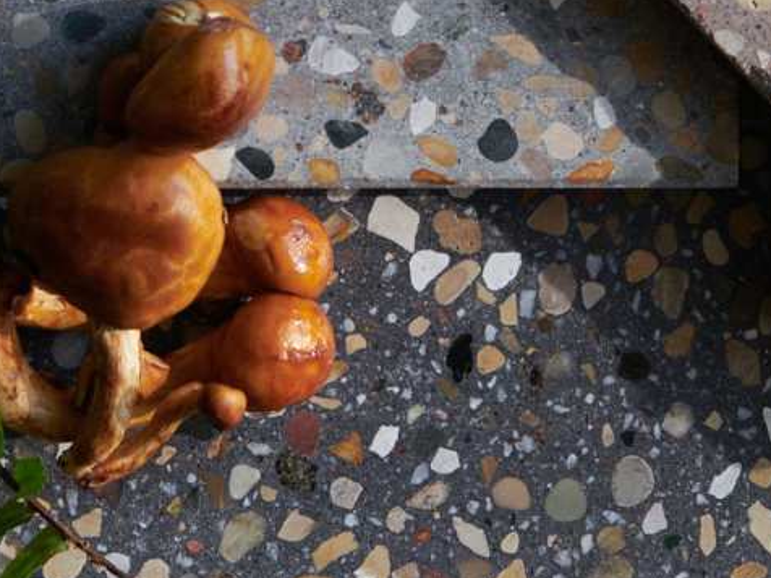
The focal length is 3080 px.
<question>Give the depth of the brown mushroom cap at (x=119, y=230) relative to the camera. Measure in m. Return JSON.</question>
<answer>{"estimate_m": 0.67}</answer>
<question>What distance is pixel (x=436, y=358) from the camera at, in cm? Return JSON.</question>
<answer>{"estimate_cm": 72}</answer>
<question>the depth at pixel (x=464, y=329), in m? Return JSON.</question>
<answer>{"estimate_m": 0.72}</answer>
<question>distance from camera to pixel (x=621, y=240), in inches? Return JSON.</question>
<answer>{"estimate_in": 29}</answer>
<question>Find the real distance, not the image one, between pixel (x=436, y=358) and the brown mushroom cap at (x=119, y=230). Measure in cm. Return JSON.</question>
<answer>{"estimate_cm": 9}</answer>
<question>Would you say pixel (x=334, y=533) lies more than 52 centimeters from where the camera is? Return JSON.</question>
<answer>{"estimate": true}</answer>
